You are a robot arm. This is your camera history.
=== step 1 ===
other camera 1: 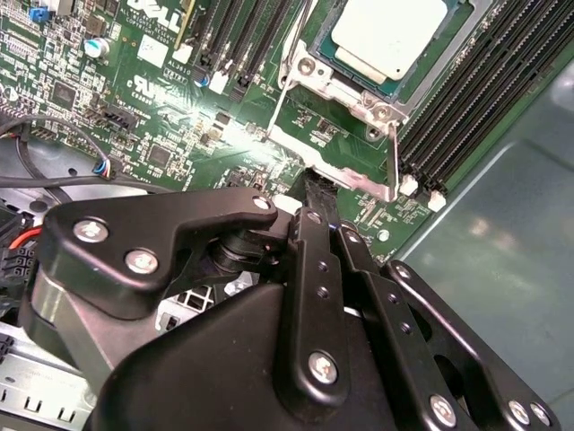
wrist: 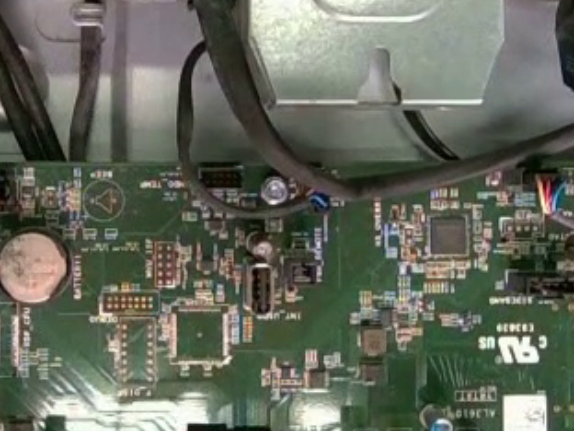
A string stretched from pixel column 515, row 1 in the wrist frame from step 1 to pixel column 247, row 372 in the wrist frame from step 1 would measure 0.146 m.
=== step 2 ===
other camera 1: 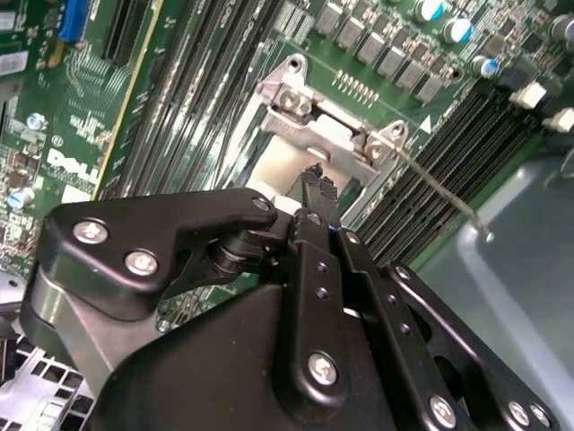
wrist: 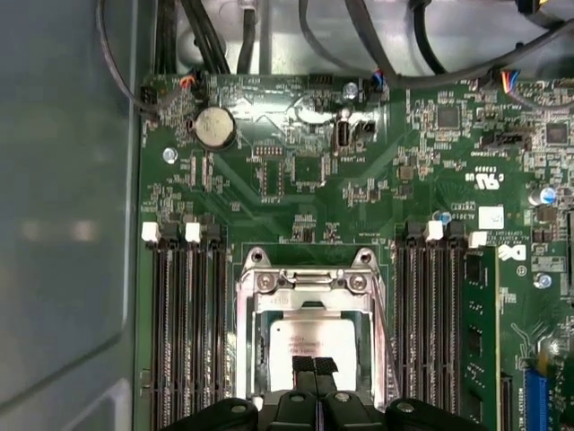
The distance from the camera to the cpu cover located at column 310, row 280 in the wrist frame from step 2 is 0.177 m.
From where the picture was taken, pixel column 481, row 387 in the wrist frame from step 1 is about 0.231 m away.
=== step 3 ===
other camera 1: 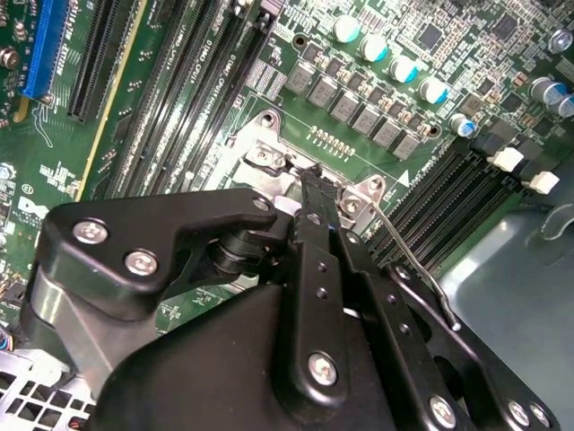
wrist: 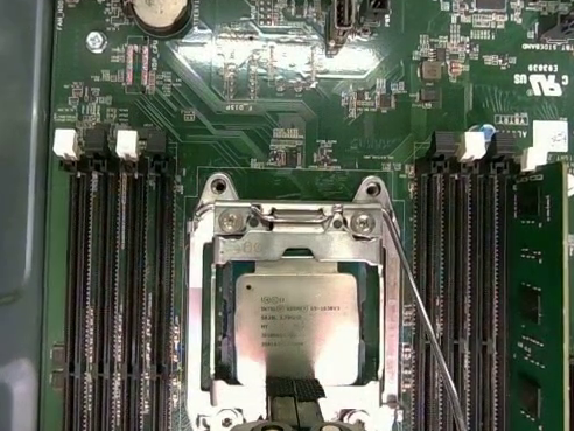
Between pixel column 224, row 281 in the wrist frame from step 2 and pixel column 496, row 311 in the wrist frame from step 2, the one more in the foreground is pixel column 496, row 311 in the wrist frame from step 2.
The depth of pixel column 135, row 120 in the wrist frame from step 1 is 0.224 m.
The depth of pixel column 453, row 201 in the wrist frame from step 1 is 0.227 m.
